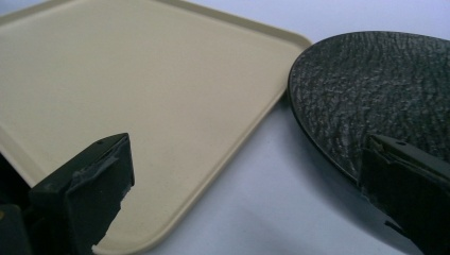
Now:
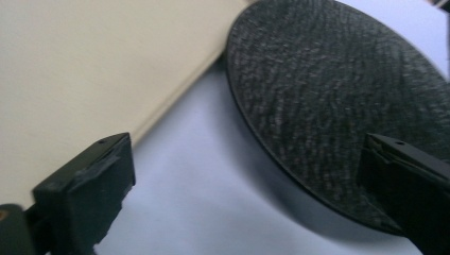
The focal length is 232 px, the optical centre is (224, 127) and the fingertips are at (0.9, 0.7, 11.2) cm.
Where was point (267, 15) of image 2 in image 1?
[322, 56]
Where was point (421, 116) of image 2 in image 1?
out of view
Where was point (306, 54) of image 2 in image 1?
[366, 83]
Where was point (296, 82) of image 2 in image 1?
[359, 108]
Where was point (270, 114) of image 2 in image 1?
[336, 136]
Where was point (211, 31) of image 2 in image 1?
[273, 77]
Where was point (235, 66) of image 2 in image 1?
[297, 100]
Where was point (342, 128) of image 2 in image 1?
[420, 146]
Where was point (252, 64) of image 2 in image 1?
[313, 97]
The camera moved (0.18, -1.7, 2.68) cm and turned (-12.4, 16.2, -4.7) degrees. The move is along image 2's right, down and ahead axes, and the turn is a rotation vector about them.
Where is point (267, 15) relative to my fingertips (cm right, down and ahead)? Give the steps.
Same point in image 1: (322, 56)
Lens distortion: small
Without the rotation = (322, 56) rotated by (12.4, -16.2, 4.7) degrees = (264, 11)
Parallax in y = 11 - 15 = -4 px, too small to triangulate
Estimated depth ≈ 19.5 cm
Right of the camera = (x - centre x) × depth / focal length = (267 - 224) × 19.5 / 232 = 3.6 cm
Down from the camera = (y - centre y) × depth / focal length = (15 - 127) × 19.5 / 232 = -9.4 cm
Offset = (right, down, depth) - fingertips = (3.6, -9.4, 19.5) - (0.9, 0.7, 11.2) = (2.7, -10.1, 8.3) cm
Is that point where the fingertips would close? no
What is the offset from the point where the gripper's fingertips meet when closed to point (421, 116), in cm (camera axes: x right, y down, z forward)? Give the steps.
Same point in image 1: out of view, so can't triangulate
Estimated depth ≈ 19.7 cm
Right of the camera ≈ 17.0 cm
Down from the camera ≈ -0.9 cm
Offset = (right, down, depth) - fingertips = (17.0, -0.9, 19.7) - (0.9, 0.7, 11.2) = (16.1, -1.6, 8.5) cm
Is that point where the fingertips would close? no
